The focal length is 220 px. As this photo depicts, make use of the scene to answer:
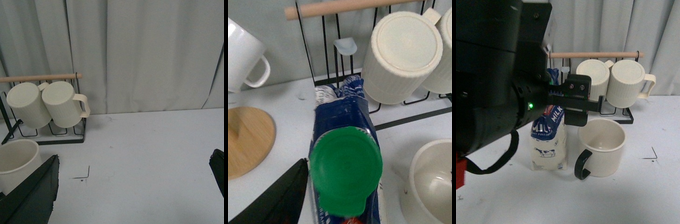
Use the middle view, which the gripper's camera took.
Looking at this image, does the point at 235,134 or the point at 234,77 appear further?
the point at 235,134

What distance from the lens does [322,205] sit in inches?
3.18

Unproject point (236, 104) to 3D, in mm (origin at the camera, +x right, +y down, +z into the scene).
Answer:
(-183, -14, 393)

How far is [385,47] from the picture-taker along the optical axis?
0.21 metres

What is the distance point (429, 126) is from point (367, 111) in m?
0.27

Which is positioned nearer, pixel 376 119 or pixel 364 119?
pixel 364 119

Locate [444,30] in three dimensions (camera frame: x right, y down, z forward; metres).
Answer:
(0.112, -0.087, 0.222)

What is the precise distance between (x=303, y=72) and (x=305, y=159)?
32.3cm

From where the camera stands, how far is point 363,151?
0.08 meters

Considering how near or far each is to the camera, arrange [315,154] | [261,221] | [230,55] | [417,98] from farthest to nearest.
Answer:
[417,98] → [230,55] → [315,154] → [261,221]

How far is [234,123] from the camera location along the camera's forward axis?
1.137ft

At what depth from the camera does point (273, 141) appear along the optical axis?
329 mm

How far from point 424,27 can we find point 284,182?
0.21m

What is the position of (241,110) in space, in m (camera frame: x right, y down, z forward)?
(-0.160, -0.002, 0.363)

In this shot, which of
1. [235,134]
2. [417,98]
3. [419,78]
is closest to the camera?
[419,78]

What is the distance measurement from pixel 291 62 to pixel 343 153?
31.7 centimetres

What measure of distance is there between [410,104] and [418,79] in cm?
15.7

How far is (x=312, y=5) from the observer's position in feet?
0.77

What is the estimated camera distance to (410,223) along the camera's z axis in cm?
23.5

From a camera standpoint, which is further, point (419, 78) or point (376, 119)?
point (376, 119)

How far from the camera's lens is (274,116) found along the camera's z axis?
370 millimetres

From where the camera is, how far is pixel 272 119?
365 millimetres

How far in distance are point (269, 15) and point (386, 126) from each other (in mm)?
227
